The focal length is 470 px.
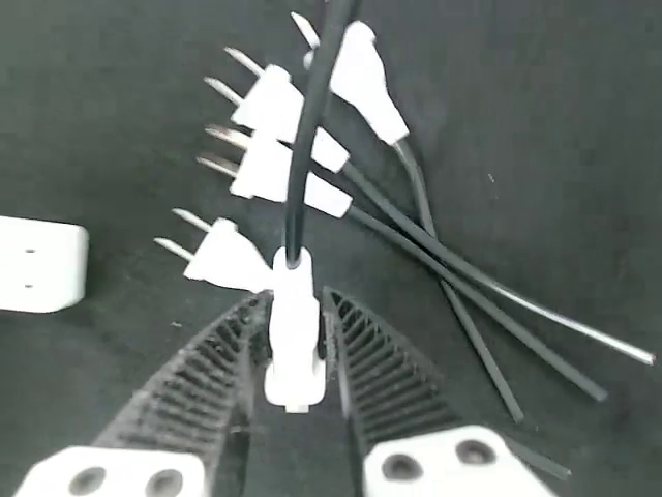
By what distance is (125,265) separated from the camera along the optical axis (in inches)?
6.79

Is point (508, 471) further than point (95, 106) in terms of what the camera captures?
No

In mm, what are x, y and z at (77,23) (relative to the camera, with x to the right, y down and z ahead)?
(-89, -76, 157)

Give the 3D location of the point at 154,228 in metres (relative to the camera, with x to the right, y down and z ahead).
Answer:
(-0.069, -0.008, 0.172)

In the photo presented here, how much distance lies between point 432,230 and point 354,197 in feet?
0.11

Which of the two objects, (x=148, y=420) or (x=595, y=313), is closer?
(x=148, y=420)

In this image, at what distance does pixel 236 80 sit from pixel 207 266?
68mm

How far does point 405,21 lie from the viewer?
0.17 meters

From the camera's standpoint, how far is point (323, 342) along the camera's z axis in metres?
0.12

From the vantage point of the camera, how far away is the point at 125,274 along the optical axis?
0.17 m

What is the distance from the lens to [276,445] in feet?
0.61

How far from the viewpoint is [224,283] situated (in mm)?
175

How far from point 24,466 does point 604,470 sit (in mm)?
240

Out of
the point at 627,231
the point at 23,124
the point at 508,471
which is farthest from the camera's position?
the point at 627,231

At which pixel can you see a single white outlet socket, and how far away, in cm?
(36, 264), 16.2 cm

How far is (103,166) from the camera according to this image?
16.6cm

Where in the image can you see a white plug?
(292,347)

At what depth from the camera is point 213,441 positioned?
0.08m

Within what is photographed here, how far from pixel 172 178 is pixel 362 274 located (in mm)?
79
